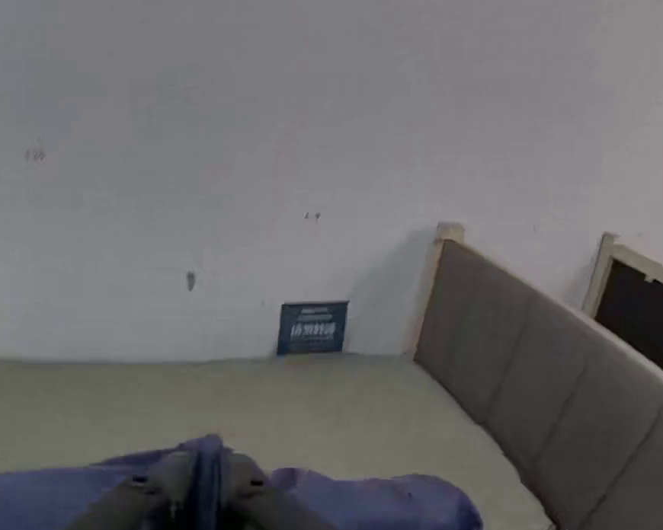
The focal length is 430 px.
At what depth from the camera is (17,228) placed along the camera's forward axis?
73.1cm

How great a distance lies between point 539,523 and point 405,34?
999mm

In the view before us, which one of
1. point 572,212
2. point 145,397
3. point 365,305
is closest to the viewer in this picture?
point 145,397

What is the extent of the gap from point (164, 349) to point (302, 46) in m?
0.757

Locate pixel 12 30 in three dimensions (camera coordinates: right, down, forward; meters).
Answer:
(-0.587, -0.475, 0.598)

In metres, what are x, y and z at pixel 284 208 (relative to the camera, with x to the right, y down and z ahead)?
(-0.101, -0.126, 0.951)

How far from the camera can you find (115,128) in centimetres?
75.3

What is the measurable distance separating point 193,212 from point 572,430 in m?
0.833

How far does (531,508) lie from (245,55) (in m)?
0.987

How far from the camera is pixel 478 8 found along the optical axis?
0.959 m

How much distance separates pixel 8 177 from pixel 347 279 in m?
0.813

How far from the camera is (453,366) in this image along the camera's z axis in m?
0.946

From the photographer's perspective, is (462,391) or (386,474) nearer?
(386,474)

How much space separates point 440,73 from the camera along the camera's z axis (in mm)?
981

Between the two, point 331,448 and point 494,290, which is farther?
point 494,290

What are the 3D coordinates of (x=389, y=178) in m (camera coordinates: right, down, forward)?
(0.141, -0.202, 1.023)

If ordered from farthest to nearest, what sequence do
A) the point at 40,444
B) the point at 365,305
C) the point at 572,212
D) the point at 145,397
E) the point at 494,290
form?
the point at 572,212 → the point at 365,305 → the point at 494,290 → the point at 145,397 → the point at 40,444

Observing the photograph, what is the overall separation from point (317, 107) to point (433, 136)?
31.1 cm

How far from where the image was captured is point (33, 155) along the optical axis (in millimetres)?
700

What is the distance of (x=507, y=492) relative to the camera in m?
0.657

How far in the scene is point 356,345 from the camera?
1.160 metres

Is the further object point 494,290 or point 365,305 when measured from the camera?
point 365,305

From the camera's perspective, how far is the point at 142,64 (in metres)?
0.732
